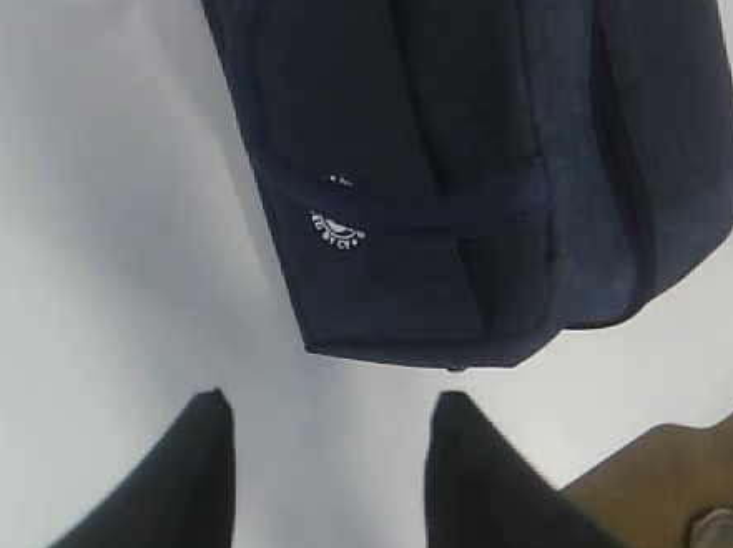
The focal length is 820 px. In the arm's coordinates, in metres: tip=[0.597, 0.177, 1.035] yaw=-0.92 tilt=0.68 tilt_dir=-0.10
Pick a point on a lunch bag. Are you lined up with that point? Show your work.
Lunch bag: pixel (484, 113)
Where the gripper would land if lowered vertically: (22, 374)
Error right in the image ≈ 0.127 m
Error up in the image ≈ 0.098 m
Image right, in the arm's axes = (cos(yaw), sin(yaw)) = (cos(-0.92), sin(-0.92)) = (0.606, -0.796)
Image up, in the arm's axes = (-sin(yaw), cos(yaw)) = (0.796, 0.606)
Move = error right × image right + error up × image up = 0.127 × (0.606, -0.796) + 0.098 × (0.796, 0.606) = (0.155, -0.042) m
Target = tip + move = (0.597, 0.177) + (0.155, -0.042) = (0.752, 0.135) m
Length of the move = √(0.155² + (-0.042)²) = 0.161 m
Lined up (within 0.02 m)? 0.161 ≥ 0.02, so no
